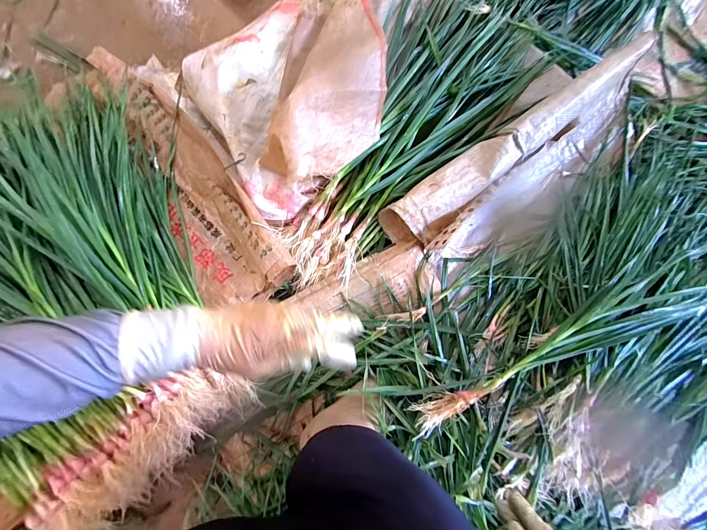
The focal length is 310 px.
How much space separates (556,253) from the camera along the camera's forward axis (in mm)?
584

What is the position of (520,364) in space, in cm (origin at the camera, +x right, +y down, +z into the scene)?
(26.4, 15.6, 49.4)

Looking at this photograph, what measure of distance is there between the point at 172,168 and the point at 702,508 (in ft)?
3.842

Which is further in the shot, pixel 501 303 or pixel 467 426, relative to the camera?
pixel 501 303

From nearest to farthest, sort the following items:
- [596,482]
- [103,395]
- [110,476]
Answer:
[103,395] < [110,476] < [596,482]

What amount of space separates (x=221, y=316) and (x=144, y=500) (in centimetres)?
45.3

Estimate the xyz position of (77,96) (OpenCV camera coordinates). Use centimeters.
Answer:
(-53.0, -32.3, 60.2)

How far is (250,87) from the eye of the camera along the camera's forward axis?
0.531 meters

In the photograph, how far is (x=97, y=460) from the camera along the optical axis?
449 mm

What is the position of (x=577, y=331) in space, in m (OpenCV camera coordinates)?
(0.358, 0.106, 0.500)

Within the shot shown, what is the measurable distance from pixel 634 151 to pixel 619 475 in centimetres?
61.6

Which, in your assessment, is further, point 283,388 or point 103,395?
point 283,388

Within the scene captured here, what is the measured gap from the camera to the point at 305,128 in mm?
450

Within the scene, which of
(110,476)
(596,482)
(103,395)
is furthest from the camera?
(596,482)

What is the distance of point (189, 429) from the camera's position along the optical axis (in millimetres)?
454

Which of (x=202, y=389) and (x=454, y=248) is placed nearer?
(x=202, y=389)

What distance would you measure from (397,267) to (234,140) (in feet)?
1.157

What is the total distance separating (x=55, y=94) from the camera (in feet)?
1.984

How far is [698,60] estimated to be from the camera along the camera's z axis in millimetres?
754

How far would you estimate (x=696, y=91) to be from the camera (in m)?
0.727

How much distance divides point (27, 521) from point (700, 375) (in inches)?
46.61

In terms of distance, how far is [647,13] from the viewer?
719 millimetres

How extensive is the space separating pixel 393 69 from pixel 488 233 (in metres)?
0.355
